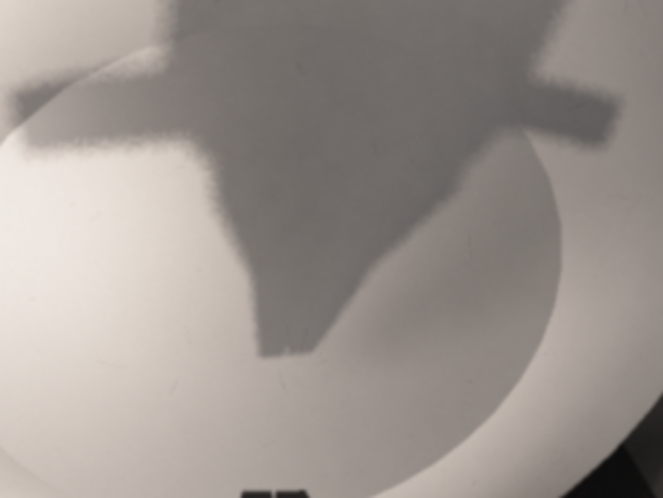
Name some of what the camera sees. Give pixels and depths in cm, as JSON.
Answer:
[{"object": "plate", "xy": [218, 137], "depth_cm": 8.3}]

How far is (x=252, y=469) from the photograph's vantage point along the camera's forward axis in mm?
133

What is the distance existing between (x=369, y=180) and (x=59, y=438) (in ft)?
0.30

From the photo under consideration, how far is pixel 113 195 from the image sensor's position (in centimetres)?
8.3

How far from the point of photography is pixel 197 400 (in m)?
0.11

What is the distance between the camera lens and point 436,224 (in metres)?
0.10

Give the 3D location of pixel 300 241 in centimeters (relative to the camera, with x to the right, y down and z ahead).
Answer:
(-0.6, -0.1, 9.8)

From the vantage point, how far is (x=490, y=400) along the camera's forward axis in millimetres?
142

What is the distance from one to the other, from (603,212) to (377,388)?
66mm

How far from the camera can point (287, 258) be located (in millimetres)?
99

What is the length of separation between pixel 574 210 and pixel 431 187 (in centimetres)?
3.6

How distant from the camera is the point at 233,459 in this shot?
12.9 cm

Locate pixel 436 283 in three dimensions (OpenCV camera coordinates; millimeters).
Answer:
(22, 7, 112)

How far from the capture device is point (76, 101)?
0.240ft
